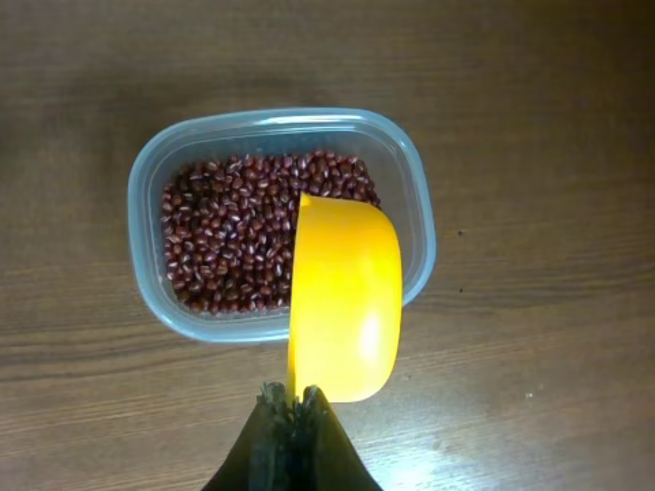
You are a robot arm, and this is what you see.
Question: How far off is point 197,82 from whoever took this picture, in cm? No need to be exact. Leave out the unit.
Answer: 30

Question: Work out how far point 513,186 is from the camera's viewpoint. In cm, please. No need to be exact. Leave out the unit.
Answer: 36

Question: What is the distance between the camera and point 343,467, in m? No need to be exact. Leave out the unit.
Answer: 0.06

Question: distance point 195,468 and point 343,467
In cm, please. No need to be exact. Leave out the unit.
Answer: 25

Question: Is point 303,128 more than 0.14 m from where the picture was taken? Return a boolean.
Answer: True

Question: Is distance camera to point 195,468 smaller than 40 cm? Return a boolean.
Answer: True

